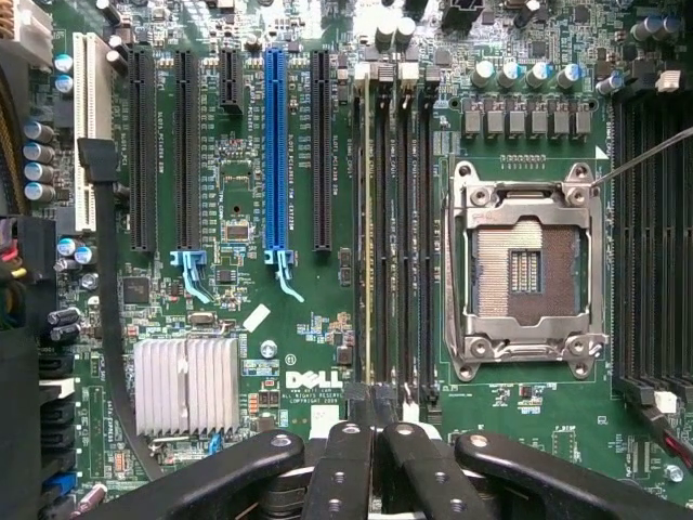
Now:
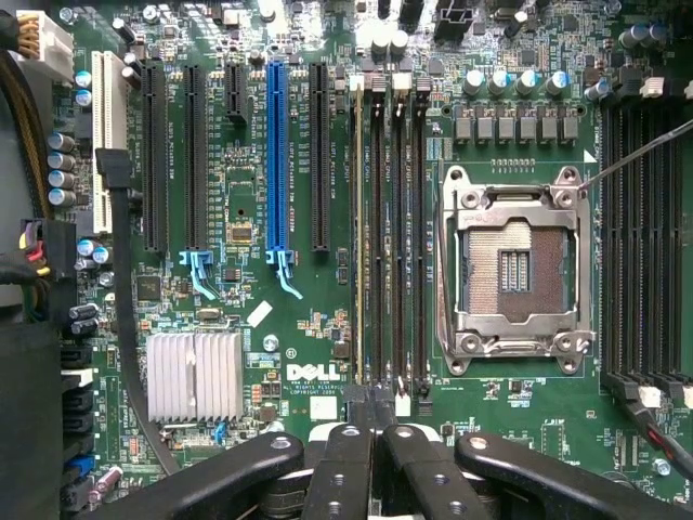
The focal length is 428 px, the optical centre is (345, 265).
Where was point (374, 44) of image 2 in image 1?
[378, 32]
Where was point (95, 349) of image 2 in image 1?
[77, 357]
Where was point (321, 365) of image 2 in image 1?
[322, 372]
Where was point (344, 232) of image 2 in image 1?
[347, 231]
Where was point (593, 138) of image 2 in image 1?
[605, 133]
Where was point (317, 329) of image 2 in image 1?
[319, 334]
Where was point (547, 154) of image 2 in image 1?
[558, 150]
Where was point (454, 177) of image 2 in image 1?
[462, 173]
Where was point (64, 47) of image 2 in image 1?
[42, 27]
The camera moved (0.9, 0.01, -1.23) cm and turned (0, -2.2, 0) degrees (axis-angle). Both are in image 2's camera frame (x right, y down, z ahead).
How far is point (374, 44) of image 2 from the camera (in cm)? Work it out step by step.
In image 1: (378, 32)
Lens distortion: small
Without the rotation = (378, 32) rotated by (0, 2.2, 0) degrees = (395, 31)
Parallax in x = 395 - 374 = 21 px
Pixels from centre = 395 - 345 = 50 px
Depth = (focal length * move right - pixels from centre * move ahead) / parallax = (428 * 0.9 - 50 * (-1.23)) / 21 = (385.2 - (-61.5)) / 21 = 446.7 / 21 = 21.3 cm
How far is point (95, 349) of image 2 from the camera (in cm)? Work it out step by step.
In image 1: (77, 357)
Lens distortion: small
Without the rotation = (77, 357) rotated by (0, 2.2, 0) degrees = (99, 355)
Parallax in y = 355 - 349 = 6 px, too small to triangulate
Depth: about 21.4 cm
